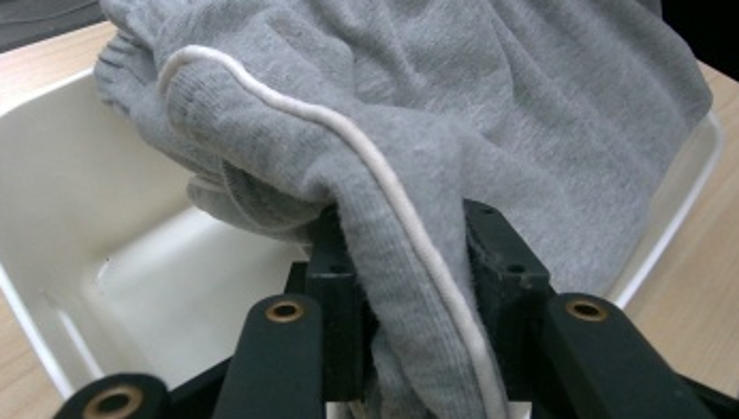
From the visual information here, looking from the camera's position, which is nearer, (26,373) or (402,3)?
(402,3)

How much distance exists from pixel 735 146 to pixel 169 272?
413 millimetres

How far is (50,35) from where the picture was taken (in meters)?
1.411

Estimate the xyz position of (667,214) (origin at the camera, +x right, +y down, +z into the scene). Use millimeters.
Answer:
(117, 2, 180)

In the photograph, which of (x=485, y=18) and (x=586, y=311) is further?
(x=485, y=18)

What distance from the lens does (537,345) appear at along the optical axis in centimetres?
7.4

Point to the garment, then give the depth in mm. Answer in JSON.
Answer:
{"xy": [419, 161], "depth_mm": 85}

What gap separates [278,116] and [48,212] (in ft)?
0.560

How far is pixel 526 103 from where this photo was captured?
0.162m

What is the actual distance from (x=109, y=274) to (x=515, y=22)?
8.83 inches

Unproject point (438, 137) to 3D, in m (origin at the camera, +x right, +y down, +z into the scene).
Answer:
(0.014, -0.014, 0.092)

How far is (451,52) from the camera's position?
0.502ft

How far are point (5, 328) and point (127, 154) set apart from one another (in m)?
0.098

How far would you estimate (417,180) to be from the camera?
82mm

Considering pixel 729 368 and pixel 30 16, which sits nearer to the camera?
pixel 729 368

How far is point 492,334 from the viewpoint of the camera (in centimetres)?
7.9

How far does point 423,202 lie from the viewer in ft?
0.266

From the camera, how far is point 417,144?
0.285ft
